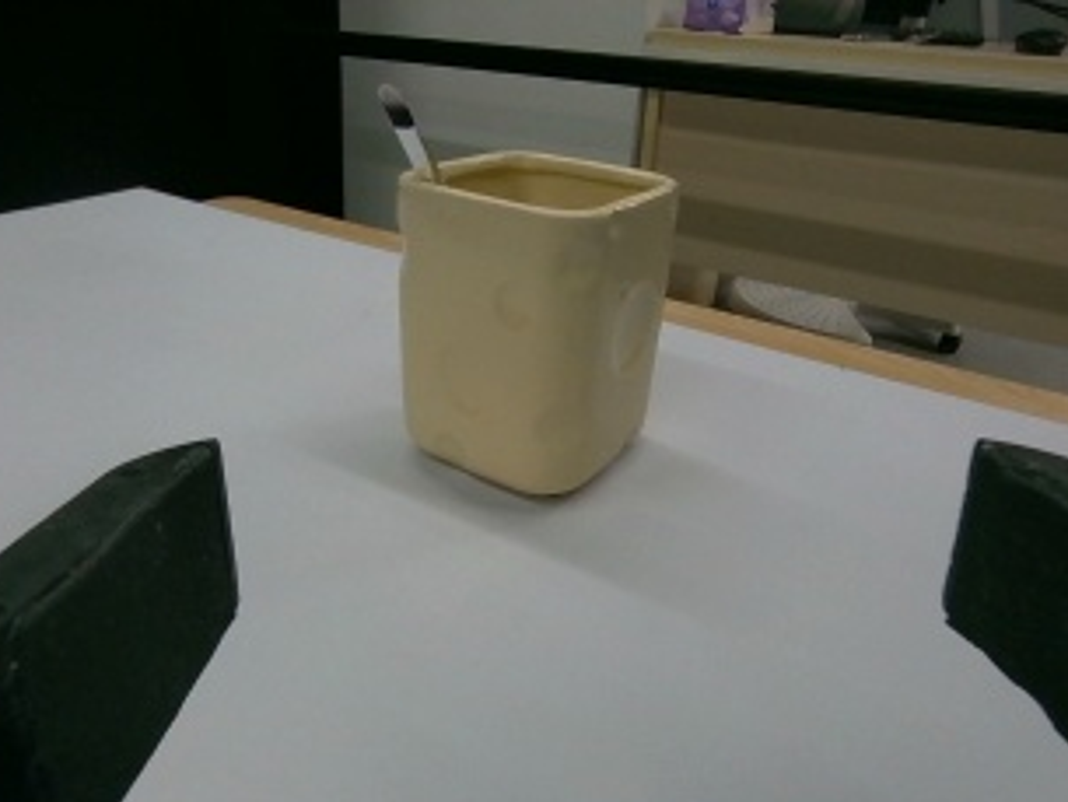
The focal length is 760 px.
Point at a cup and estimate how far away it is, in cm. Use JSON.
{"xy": [534, 320], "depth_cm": 24.3}
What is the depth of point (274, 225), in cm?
59.6
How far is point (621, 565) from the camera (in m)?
0.255
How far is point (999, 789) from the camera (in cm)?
18.5
